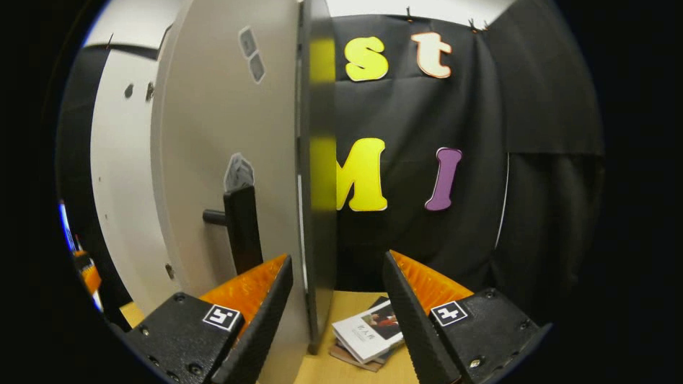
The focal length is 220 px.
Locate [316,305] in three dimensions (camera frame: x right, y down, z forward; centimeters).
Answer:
(-4.7, 26.9, 39.3)

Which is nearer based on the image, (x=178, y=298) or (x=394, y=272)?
(x=178, y=298)

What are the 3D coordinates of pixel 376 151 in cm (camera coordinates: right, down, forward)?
(13.7, -17.8, 83.9)

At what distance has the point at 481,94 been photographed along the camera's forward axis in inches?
29.28

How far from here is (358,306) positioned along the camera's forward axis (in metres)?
0.66

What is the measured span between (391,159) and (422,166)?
13.8cm

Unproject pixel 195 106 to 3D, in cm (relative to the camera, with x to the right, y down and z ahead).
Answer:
(-10.2, -6.7, 11.4)

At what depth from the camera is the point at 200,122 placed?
0.405 ft

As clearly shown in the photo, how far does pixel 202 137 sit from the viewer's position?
0.13m

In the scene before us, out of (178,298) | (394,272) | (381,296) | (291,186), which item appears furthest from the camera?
(381,296)

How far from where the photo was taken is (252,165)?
7.98 inches

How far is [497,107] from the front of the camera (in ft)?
2.44

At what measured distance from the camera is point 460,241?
0.89 metres

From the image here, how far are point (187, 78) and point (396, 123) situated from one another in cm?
81.2

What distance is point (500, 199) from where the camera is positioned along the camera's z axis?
2.691 ft

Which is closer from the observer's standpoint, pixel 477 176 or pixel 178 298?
pixel 178 298

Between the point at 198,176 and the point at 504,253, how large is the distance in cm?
116.4

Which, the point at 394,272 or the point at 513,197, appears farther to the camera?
the point at 513,197

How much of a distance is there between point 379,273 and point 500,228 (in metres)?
0.66

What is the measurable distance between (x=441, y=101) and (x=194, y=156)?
93.0 cm

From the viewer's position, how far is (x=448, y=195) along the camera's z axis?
0.86m

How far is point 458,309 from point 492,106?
108.1 centimetres

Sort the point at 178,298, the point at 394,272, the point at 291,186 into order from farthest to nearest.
the point at 291,186 > the point at 394,272 > the point at 178,298
